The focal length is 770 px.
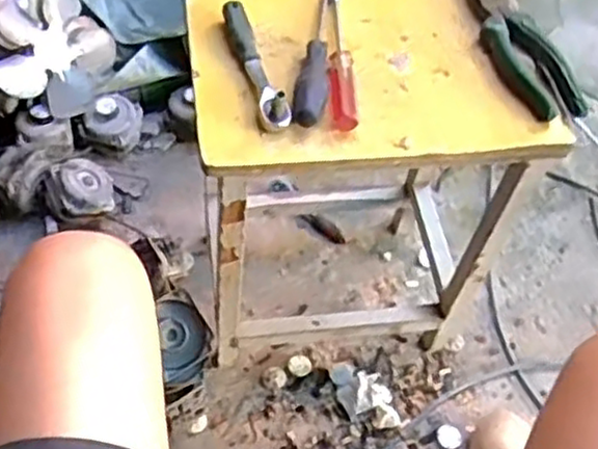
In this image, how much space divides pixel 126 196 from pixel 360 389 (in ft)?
1.457

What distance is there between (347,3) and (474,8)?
127 millimetres

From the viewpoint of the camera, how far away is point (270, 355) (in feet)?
3.292

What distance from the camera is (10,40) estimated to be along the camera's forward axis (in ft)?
3.456

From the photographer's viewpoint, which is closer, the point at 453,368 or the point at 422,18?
the point at 422,18

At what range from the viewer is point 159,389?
1.806ft

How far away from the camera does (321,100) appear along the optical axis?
2.174ft

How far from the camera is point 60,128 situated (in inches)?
44.37

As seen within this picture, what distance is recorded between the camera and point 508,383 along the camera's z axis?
3.346ft

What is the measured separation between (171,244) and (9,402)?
53.1cm

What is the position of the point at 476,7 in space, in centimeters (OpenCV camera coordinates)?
(17.4, -21.3, 76.5)

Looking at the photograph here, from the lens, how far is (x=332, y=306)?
1075mm

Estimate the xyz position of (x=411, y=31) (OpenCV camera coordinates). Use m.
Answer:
(0.108, -0.185, 0.746)

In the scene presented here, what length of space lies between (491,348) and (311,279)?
0.868ft

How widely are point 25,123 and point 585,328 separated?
85.1 centimetres

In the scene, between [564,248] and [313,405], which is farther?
[564,248]

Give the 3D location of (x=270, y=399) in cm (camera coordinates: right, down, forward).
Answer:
(-3.6, 22.4, 97.2)

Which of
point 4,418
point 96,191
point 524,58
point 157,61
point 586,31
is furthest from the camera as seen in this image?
point 586,31

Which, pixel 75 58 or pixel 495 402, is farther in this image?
pixel 75 58

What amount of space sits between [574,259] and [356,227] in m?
0.325

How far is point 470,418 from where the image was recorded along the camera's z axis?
3.226 ft

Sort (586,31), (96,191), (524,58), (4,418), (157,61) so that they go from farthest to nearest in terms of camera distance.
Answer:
1. (586,31)
2. (157,61)
3. (96,191)
4. (524,58)
5. (4,418)

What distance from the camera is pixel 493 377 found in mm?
1026
